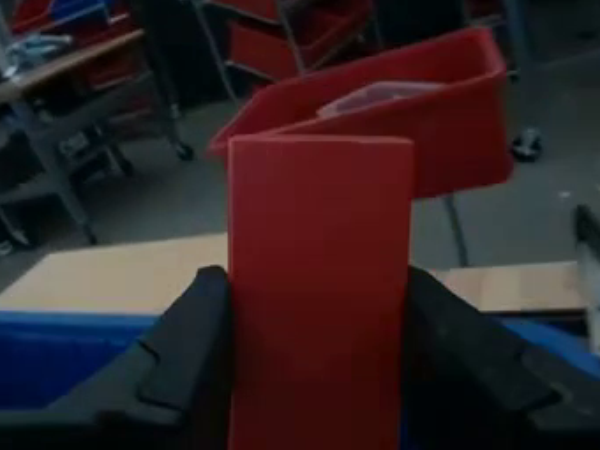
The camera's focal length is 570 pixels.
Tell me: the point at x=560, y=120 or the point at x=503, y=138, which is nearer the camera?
point at x=503, y=138

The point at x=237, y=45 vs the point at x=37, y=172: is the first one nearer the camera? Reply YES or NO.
YES

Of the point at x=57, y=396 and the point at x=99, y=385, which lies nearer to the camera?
point at x=99, y=385

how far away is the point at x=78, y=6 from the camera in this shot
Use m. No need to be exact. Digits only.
4.5

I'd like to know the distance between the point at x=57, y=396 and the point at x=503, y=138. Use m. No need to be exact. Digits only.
0.8

